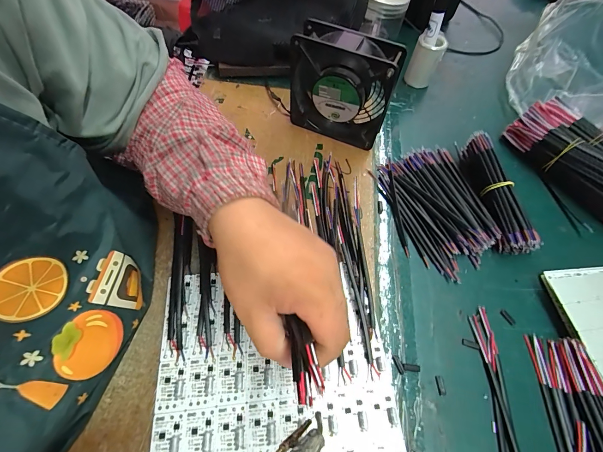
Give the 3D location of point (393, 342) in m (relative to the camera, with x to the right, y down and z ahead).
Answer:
(0.089, 0.113, 0.282)

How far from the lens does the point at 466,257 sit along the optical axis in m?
0.32

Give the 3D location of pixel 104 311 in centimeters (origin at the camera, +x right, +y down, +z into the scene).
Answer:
(-16.1, 7.0, 23.9)

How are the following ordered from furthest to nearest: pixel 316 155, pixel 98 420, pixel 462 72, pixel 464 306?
pixel 462 72
pixel 316 155
pixel 464 306
pixel 98 420

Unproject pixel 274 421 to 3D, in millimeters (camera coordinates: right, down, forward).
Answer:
(-23, 163, 244)

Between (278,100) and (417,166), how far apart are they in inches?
8.56

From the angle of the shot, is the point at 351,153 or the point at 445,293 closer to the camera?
the point at 445,293

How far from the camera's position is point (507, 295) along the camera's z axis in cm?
30.8

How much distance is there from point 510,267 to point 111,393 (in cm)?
41.2

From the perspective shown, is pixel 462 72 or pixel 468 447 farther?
pixel 462 72

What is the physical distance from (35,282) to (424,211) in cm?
36.1

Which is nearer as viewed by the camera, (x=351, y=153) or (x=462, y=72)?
(x=351, y=153)

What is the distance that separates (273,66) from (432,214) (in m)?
0.32

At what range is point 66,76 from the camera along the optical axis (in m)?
0.21

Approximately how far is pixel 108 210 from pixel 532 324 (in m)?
0.41

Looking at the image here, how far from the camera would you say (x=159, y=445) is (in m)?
0.23

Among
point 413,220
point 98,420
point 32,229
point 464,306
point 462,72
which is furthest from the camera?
point 462,72

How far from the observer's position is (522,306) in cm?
30.3

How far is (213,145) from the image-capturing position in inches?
9.25

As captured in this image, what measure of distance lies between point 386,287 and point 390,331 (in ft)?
0.14

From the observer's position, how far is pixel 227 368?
263mm

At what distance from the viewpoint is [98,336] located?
0.770ft

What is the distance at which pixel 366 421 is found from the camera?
243 mm
